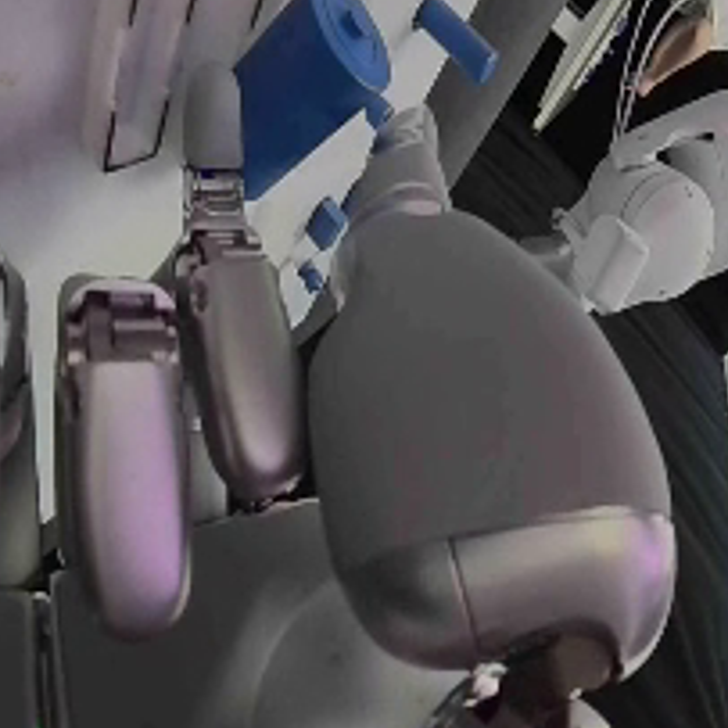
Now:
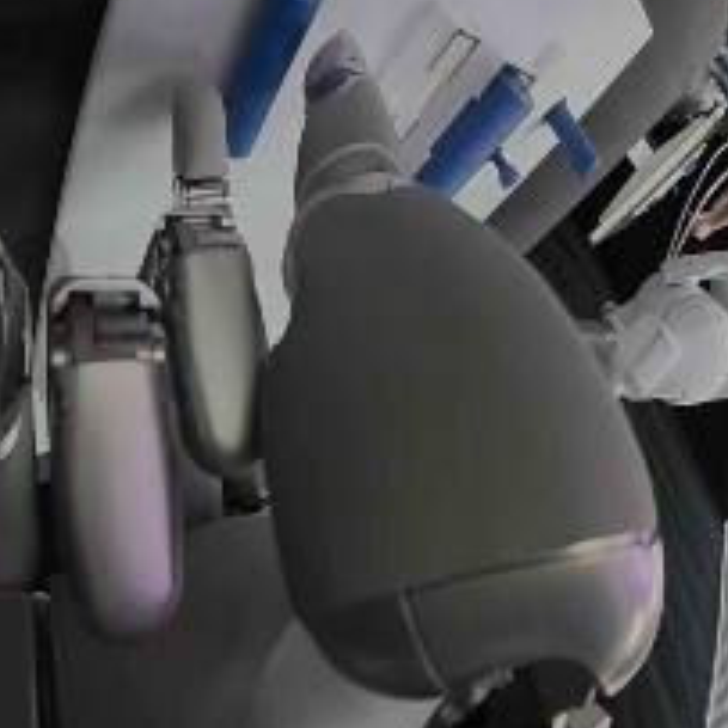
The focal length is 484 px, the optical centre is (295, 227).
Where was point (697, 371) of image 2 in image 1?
[673, 262]
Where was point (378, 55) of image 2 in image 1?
[60, 36]
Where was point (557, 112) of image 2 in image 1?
[429, 9]
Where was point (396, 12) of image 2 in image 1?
out of view
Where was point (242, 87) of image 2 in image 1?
out of view
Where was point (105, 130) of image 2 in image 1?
out of view
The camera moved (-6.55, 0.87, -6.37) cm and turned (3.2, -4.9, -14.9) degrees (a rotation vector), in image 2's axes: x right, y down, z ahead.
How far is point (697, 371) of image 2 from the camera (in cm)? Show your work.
In image 1: (673, 262)
Lens distortion: too large to triangulate
Depth by eye: about 31.8 cm
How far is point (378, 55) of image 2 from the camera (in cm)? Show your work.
In image 1: (60, 36)
Lens distortion: too large to triangulate
Depth by eye: about 17.1 cm
